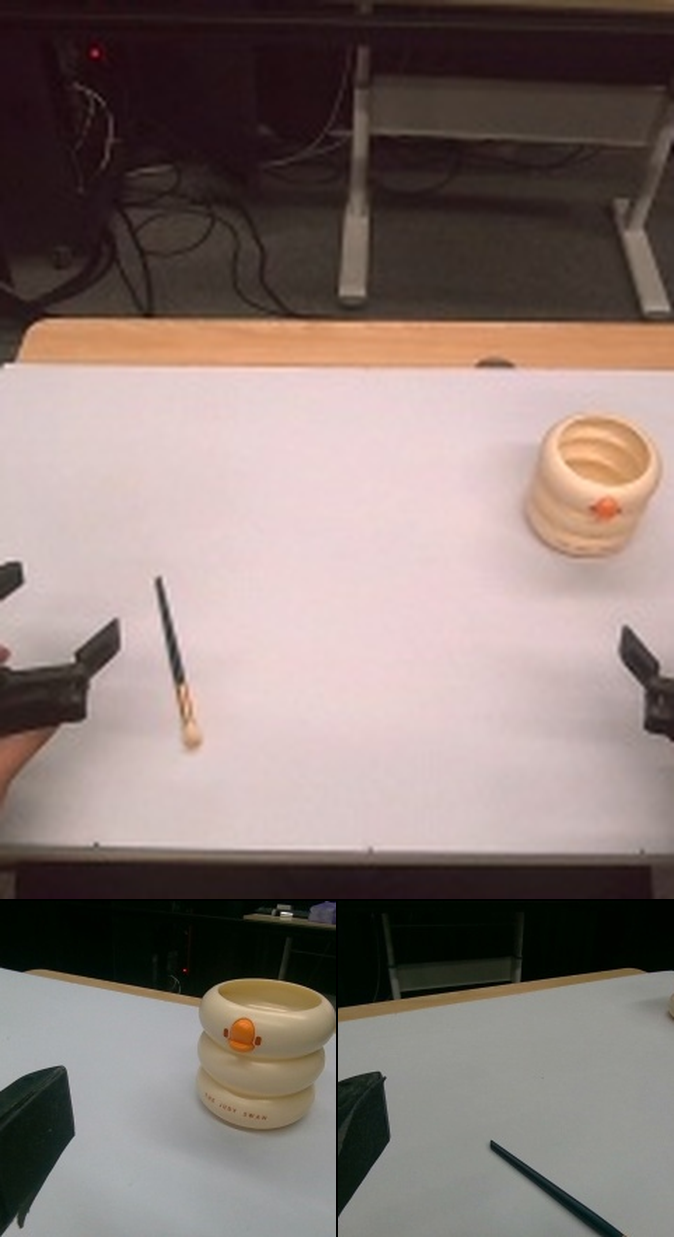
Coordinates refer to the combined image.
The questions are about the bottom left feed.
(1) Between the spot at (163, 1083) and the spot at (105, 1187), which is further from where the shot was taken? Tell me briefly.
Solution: the spot at (163, 1083)
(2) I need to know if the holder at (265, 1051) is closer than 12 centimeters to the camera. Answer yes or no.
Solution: no
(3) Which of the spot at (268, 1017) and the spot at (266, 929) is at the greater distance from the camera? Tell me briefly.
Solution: The spot at (266, 929) is more distant.
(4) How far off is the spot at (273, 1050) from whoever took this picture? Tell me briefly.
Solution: Estimated at 19.4 centimeters.
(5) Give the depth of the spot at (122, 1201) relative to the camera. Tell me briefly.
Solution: Depth: 19.1 centimeters.
